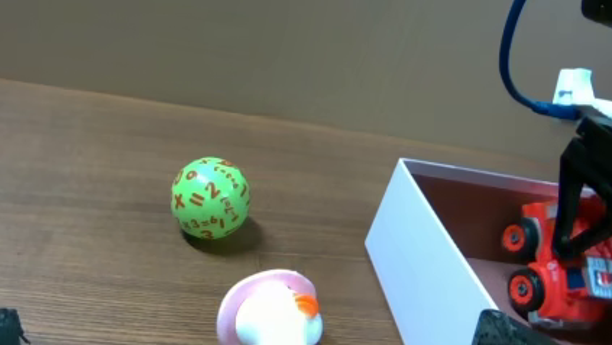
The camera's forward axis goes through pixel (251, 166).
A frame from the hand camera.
With axes x right, y down, z forward, give the vector in metres that goes from the camera to the pink hat.
=> [0.020, 0.069, 0.296]
Could you estimate the x, y, z coordinates of the green ball relative to the camera? I'd like them in metres, and the axes are x right, y down, z forward.
=> [-0.029, 0.021, 0.352]
